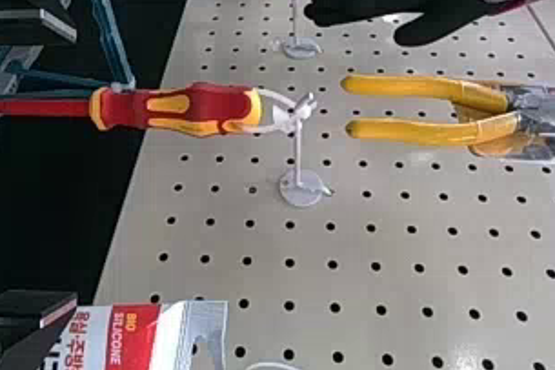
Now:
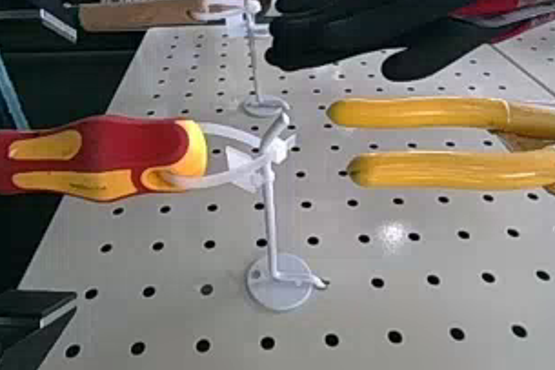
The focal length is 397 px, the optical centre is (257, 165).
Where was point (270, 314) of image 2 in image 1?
[293, 208]
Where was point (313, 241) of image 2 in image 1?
[327, 163]
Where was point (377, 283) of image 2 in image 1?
[366, 194]
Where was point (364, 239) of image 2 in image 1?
[363, 164]
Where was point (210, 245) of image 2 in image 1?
[255, 160]
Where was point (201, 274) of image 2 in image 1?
[249, 180]
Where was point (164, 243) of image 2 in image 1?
[224, 157]
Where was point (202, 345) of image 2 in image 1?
[249, 223]
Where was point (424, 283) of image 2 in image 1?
[398, 197]
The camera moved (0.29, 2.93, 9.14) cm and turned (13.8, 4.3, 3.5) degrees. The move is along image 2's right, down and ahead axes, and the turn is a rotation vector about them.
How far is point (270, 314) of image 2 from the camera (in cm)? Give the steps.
In image 1: (293, 208)
Lens distortion: small
With the camera's turn undone = (293, 208) rotated by (-13.8, -4.3, -3.5) degrees = (270, 307)
Shift in y = 307 - 314 = -7 px, too small to triangulate
Depth: about 18.9 cm
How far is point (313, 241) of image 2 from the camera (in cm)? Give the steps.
In image 1: (327, 163)
Lens distortion: small
With the camera's turn undone = (327, 163) rotated by (-13.8, -4.3, -3.5) degrees = (301, 256)
Shift in y = 256 - 241 = 15 px
Pixels from centre = 256 - 165 = 91 px
Depth = (focal length * move down - pixels from centre * move ahead) / shift = (397 * 2.93 - 91 * 9.14) / 15 = (1163.21 - 831.74) / 15 = 331.47 / 15 = 22.1 cm
